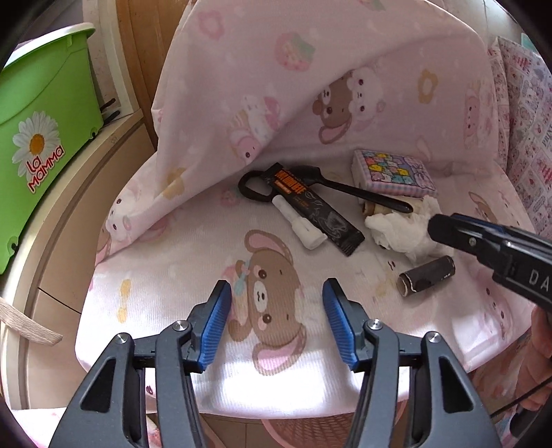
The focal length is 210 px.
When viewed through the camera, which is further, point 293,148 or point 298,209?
point 293,148

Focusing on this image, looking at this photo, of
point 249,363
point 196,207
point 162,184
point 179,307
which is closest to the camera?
point 249,363

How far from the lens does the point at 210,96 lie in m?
0.126

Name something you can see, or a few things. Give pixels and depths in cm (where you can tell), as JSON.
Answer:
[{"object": "green storage box", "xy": [38, 145]}, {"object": "small white tube", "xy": [302, 226], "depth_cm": 14.8}, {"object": "dark cardboard tube", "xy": [426, 276], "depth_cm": 11.2}, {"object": "black bottle opener", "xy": [331, 188], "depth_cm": 16.4}, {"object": "pink woven basket", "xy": [311, 431]}, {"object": "crumpled white tissue", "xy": [404, 231], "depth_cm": 12.5}]

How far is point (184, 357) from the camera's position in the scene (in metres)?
0.064

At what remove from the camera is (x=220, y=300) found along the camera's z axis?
101mm

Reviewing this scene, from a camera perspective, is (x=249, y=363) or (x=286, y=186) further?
(x=286, y=186)

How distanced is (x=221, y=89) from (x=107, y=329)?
19.5cm

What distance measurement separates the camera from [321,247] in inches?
5.74

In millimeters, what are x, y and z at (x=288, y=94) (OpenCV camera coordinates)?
(9, -91, 121)

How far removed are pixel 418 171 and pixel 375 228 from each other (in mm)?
83

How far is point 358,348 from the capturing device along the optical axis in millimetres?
68

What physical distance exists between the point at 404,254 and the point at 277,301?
3.94 inches

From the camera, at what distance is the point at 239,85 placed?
0.122m

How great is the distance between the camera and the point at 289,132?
0.172 metres

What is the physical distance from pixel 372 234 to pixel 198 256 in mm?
127

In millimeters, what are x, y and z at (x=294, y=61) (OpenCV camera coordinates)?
(13, -111, 106)

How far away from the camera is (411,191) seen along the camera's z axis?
14.5 cm
